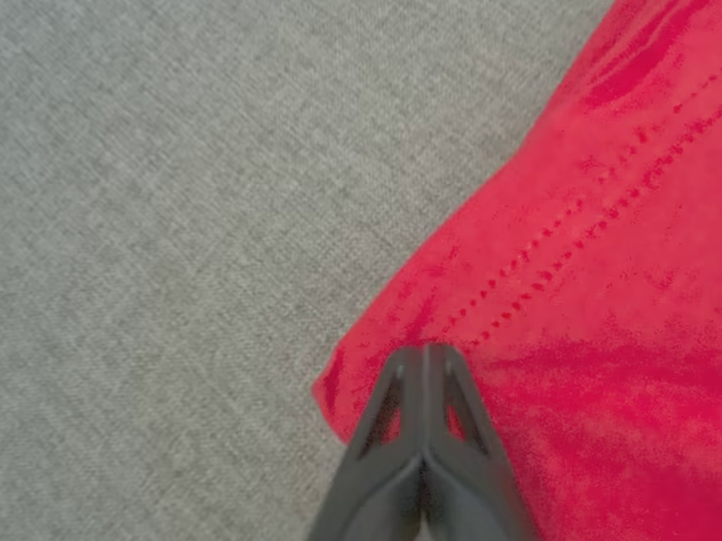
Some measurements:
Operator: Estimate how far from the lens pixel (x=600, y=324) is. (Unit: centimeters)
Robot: 12.0 cm
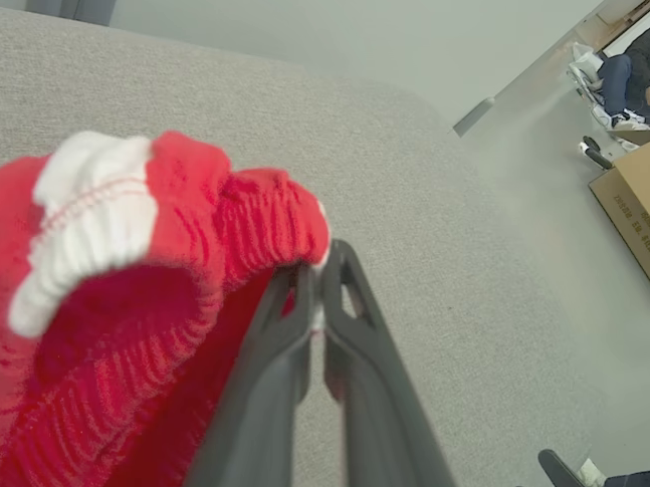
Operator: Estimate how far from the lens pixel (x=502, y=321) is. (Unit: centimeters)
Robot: 51.9 cm
